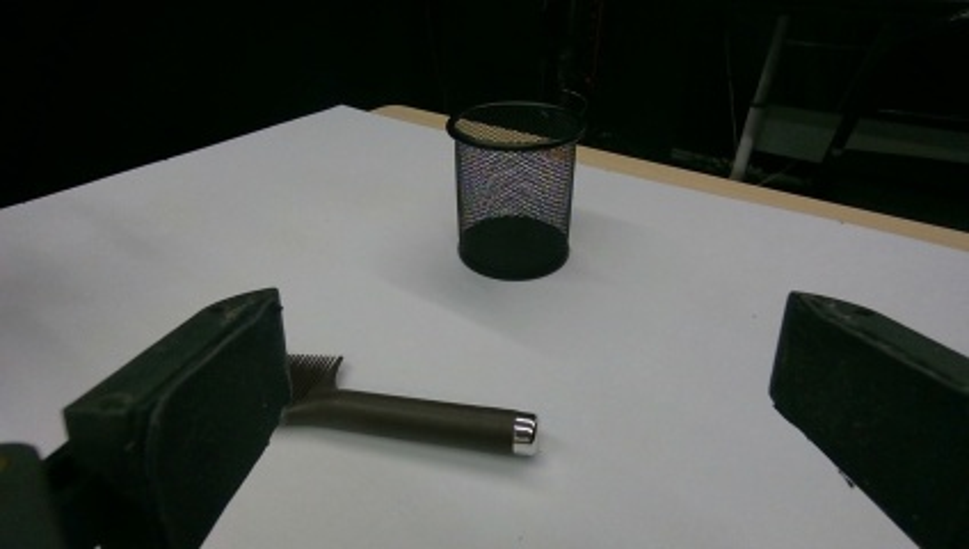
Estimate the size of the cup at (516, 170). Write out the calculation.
Real size: about 12.2 cm
Opposite edges: (516, 104), (516, 277)
Size in the image = 277 - 104 = 173 px
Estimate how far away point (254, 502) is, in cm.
21.2
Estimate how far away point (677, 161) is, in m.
1.868
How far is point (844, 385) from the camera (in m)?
0.071
